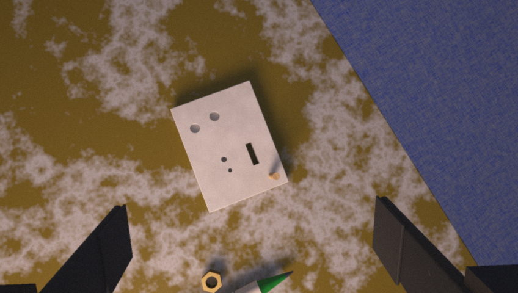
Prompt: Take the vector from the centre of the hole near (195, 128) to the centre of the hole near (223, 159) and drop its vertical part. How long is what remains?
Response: 45 millimetres.

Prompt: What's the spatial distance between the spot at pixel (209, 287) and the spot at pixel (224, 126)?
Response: 168 millimetres.

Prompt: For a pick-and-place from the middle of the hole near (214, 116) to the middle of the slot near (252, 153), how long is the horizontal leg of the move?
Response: 56 millimetres.

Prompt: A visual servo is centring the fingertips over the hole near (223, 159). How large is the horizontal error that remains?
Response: 37 millimetres.

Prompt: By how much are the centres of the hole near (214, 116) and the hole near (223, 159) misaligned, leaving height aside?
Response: 47 millimetres.

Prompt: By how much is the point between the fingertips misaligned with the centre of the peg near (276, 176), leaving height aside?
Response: 36 millimetres.

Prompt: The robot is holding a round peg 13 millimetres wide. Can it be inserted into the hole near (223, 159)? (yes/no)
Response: No.

